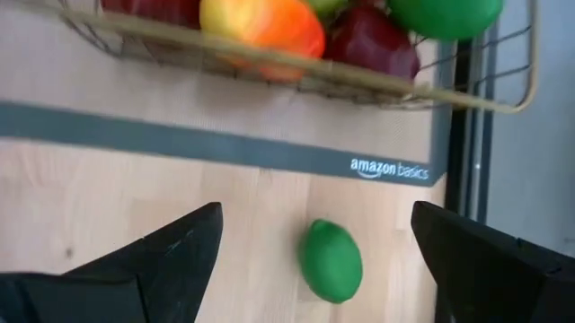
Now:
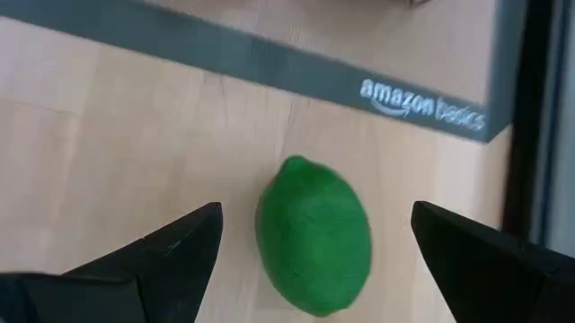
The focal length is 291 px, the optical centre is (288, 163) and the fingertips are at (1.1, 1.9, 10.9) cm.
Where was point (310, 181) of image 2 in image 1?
[328, 236]
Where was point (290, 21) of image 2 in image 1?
[303, 128]
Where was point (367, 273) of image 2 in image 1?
[360, 280]
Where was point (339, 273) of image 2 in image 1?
[345, 281]
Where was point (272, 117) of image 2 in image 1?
[300, 190]
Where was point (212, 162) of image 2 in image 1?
[269, 222]
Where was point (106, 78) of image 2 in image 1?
[207, 181]
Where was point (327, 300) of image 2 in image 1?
[340, 294]
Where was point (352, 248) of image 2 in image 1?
[352, 269]
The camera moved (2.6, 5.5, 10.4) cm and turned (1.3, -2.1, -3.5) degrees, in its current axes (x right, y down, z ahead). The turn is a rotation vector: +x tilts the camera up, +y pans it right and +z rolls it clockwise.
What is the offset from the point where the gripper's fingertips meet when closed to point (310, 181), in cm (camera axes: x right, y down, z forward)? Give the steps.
Same point in image 1: (328, 236)
Lens distortion: small
With the camera's turn undone = (328, 236) rotated by (-1.3, 2.1, 3.5) degrees = (334, 246)
Parallax in y = 246 - 181 = 65 px
Pixels from centre = 246 - 163 = 83 px
Depth = (focal length * move down - pixels from centre * move ahead) / parallax = (291 * 5.5 - 83 * 10.4) / 65 = (1600.5 - 863.2) / 65 = 737.3 / 65 = 11.3 cm
Right of the camera = (x - centre x) * depth / focal length = (310 - 288) * 11.3 / 291 = 0.9 cm
Down from the camera = (y - centre y) * depth / focal length = (181 - 163) * 11.3 / 291 = 0.7 cm
From the fingertips = (right, down, depth) - fingertips = (0.9, 0.7, 11.3) - (1.1, 1.9, 10.9) = (-0.2, -1.2, 0.4) cm
Between the fingers? maybe
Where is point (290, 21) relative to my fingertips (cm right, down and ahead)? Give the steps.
Same point in image 1: (303, 128)
Lens distortion: small
With the camera's turn undone = (303, 128) rotated by (-1.3, 2.1, 3.5) degrees = (316, 136)
Parallax in y = 136 - 21 = 115 px
Pixels from centre = 136 - 163 = -27 px
Depth = (focal length * move down - pixels from centre * move ahead) / parallax = (291 * 5.5 - (-27) * 10.4) / 115 = (1600.5 - (-280.8)) / 115 = 1881.3 / 115 = 16.4 cm
Right of the camera = (x - centre x) * depth / focal length = (290 - 288) * 16.4 / 291 = 0.1 cm
Down from the camera = (y - centre y) * depth / focal length = (21 - 163) * 16.4 / 291 = -8.0 cm
From the fingertips = (right, down, depth) - fingertips = (0.1, -8.0, 16.4) - (1.1, 1.9, 10.9) = (-1.0, -9.9, 5.5) cm
Between the fingers? no
